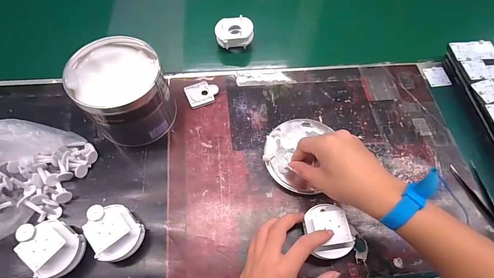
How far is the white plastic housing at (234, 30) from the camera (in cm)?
50.9
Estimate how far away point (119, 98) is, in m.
0.365
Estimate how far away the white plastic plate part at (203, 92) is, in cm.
47.0
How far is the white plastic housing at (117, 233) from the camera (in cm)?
34.6
